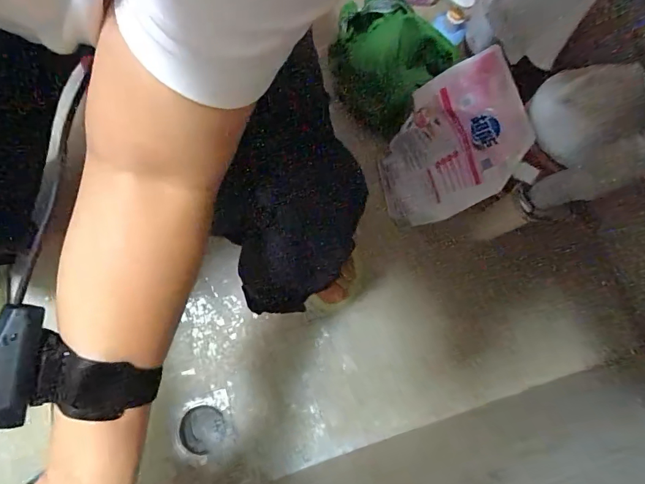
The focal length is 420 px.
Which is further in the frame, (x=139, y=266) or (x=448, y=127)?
(x=448, y=127)

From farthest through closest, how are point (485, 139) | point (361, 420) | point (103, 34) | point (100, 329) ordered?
point (361, 420), point (485, 139), point (100, 329), point (103, 34)

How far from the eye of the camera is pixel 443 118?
625 millimetres

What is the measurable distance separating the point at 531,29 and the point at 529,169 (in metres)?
0.233

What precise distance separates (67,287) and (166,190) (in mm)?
93

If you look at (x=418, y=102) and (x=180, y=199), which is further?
(x=418, y=102)

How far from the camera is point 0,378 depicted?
0.761 ft

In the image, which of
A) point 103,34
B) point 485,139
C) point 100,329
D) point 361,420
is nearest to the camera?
point 103,34

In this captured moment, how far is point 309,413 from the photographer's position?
65.1 cm

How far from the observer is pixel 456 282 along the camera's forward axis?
691 millimetres

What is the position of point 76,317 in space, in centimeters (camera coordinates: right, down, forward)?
(-15.3, 4.7, 25.0)

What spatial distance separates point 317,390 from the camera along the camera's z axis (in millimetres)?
661

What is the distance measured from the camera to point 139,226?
247mm

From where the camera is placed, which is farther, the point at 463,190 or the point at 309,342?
the point at 309,342

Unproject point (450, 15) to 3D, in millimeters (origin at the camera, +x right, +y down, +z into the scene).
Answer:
(212, -378, 708)

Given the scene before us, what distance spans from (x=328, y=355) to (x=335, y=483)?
0.610ft

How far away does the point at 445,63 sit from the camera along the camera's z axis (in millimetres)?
694

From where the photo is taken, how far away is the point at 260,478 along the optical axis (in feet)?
2.001

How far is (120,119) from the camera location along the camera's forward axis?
0.239 meters

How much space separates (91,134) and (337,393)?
54.0 cm

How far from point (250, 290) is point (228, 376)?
0.243 m

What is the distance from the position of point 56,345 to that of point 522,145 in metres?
0.538

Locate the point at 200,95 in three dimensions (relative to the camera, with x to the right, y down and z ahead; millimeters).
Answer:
(-62, -74, 207)
